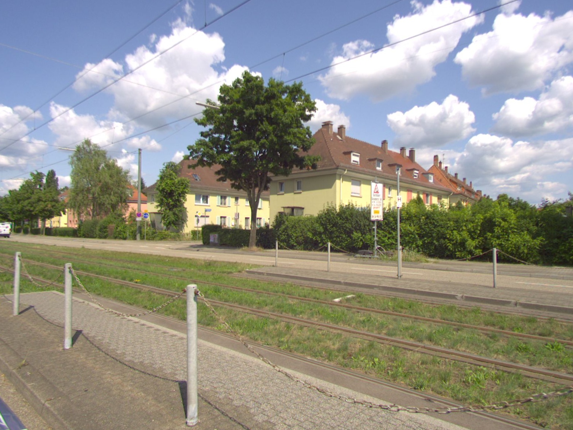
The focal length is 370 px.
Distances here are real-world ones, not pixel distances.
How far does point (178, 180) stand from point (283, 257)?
25.6 m

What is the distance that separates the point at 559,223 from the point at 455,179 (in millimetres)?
61358

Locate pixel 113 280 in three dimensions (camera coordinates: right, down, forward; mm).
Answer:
(-5380, 1988, 11474)

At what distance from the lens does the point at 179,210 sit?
4390cm

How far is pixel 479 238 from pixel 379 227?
215 inches

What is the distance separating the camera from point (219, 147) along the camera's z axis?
2646cm

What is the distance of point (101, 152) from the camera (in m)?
62.3

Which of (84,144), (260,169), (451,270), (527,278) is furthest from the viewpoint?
(84,144)

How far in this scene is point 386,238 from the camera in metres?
22.0

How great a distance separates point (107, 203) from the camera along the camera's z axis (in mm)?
57397

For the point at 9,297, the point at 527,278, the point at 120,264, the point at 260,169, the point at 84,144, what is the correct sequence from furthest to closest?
1. the point at 84,144
2. the point at 260,169
3. the point at 120,264
4. the point at 527,278
5. the point at 9,297

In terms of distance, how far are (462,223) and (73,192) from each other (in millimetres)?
57111

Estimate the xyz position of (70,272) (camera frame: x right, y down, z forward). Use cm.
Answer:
(-773, 202, 1321)

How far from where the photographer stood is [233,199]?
172 feet

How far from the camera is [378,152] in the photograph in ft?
140

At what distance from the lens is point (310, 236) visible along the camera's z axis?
25614 mm

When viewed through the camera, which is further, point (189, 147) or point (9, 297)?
point (189, 147)

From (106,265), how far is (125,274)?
4.02 meters

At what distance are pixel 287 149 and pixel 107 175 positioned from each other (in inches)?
1842

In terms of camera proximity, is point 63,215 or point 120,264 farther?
point 63,215

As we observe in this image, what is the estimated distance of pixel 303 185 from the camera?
33.4m

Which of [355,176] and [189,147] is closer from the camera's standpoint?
[189,147]

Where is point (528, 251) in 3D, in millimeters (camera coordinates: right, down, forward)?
(11080, 1601, 17066)
